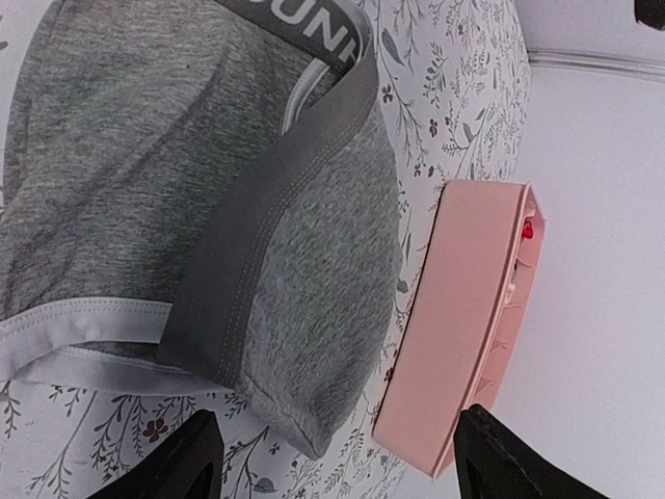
* **the point at <553, 25> depth (from camera):** 50.4cm
* **estimated depth of the point at <615, 116>:** 47.9cm
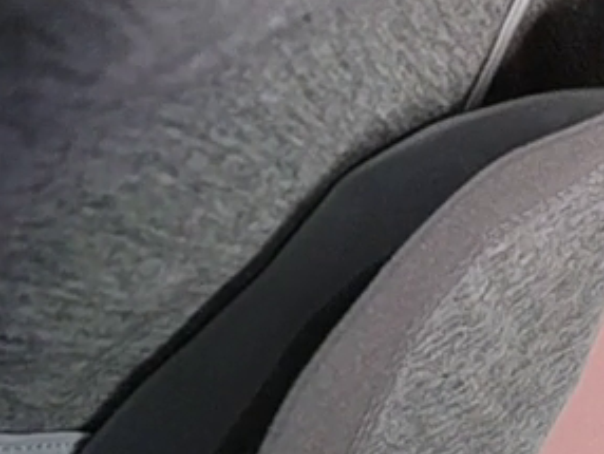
* **the point at <243, 203> depth (from camera):** 8.7cm
* **estimated depth of the point at <157, 417>:** 8.5cm
